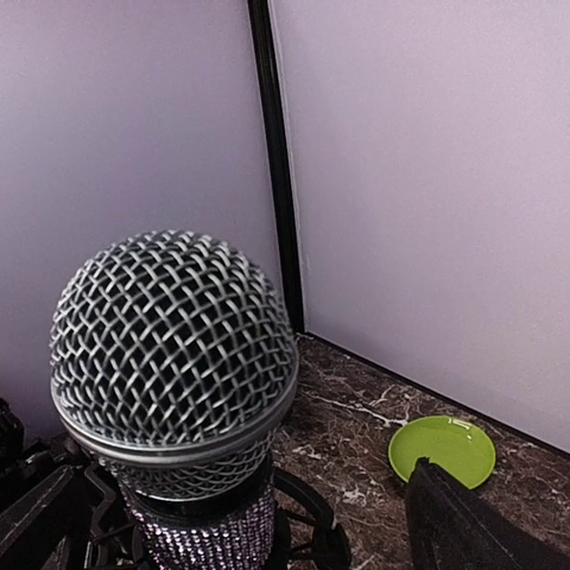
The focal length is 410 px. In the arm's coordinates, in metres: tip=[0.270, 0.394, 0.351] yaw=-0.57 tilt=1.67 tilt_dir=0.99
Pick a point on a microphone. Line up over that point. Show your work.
Microphone: at (175, 356)
Spot straight below the gripper: (248, 492)
Error right in the picture ≈ -0.006 m
Error up in the picture ≈ -0.016 m (measured in the arm's xy plane; from this camera angle, the point appears above the landing spot)
Picture right, in the arm's axes = (cos(yaw), sin(yaw)) = (cos(-0.57), sin(-0.57)) = (0.842, -0.540)
Picture up, in the arm's axes = (-sin(yaw), cos(yaw)) = (0.540, 0.842)
Move = error right * picture right + error up * picture up = -0.006 * (0.842, -0.540) + (-0.016) * (0.540, 0.842) = (-0.014, -0.010) m
New position = tip + move = (0.270, 0.394) + (-0.014, -0.010) = (0.256, 0.384) m
Length of the move = sqrt((-0.014)^2 + (-0.010)^2) = 0.017 m
Lined up already (within 0.02 m)? 0.017 < 0.02, so yes
